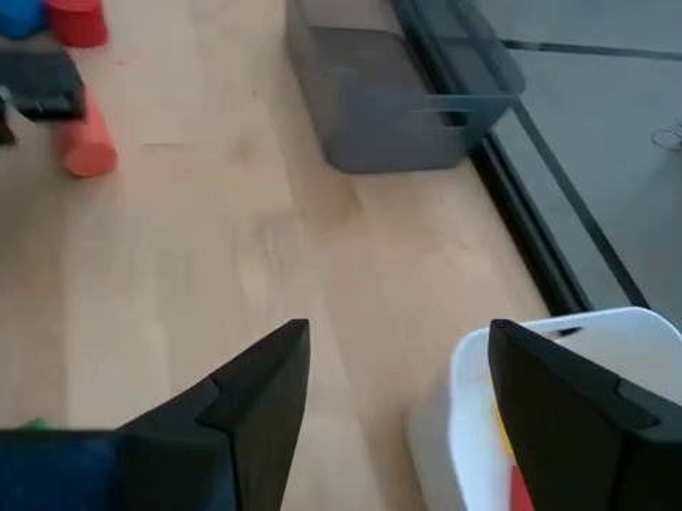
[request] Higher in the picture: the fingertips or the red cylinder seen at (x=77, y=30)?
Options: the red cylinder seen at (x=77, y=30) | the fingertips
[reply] the red cylinder seen at (x=77, y=30)
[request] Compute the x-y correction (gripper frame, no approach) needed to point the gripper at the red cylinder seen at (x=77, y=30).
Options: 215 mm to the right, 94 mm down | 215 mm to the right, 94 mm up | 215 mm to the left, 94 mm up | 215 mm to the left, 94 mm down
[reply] 215 mm to the left, 94 mm up
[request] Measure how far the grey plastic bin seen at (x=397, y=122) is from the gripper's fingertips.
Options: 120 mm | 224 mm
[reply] 224 mm
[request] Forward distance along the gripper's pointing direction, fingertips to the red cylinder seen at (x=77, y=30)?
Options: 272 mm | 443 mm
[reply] 272 mm
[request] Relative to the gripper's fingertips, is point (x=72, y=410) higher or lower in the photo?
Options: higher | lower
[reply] lower
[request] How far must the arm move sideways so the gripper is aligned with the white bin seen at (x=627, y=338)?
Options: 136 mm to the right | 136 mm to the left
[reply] 136 mm to the right
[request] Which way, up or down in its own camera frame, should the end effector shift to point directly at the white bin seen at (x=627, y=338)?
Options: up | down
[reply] down
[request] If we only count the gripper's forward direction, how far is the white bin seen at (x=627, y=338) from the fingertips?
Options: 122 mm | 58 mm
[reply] 122 mm
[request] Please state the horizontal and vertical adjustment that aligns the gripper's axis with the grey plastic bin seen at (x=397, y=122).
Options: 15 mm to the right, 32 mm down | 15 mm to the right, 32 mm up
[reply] 15 mm to the right, 32 mm up
